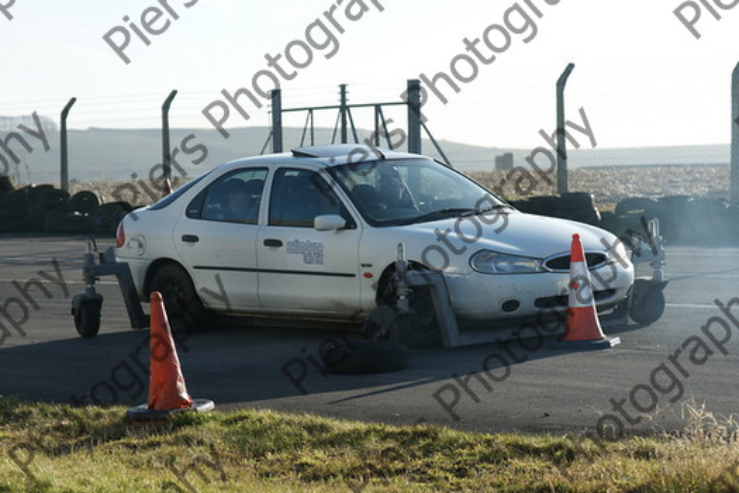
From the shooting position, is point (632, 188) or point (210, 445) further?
point (632, 188)

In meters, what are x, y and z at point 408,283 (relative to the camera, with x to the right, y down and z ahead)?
(0.29, 0.28, 9.77)

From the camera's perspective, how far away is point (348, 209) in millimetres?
10585

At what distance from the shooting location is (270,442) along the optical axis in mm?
7020

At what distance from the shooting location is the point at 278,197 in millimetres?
11058

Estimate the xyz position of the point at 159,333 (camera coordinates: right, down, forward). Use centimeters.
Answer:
(-129, 53, 805)

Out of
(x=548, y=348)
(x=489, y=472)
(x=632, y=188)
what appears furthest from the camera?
(x=632, y=188)

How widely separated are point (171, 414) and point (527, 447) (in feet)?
7.49

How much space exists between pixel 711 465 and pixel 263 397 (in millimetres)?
3715

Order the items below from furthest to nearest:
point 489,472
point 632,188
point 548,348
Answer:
point 632,188 → point 548,348 → point 489,472

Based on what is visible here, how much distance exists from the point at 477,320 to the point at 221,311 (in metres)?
2.52

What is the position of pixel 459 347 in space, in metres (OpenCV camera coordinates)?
(0.70, 0.78, 10.17)

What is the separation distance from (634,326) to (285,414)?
14.1 ft

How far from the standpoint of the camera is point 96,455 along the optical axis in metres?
6.93

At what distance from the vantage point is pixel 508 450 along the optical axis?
6.58 meters

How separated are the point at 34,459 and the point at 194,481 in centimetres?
109

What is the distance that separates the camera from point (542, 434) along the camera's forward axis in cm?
710

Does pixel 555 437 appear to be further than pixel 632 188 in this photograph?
No

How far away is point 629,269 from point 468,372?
7.35 feet

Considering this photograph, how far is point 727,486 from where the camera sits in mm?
5493

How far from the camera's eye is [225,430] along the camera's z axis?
735 cm

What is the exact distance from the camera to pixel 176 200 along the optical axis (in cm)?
1175
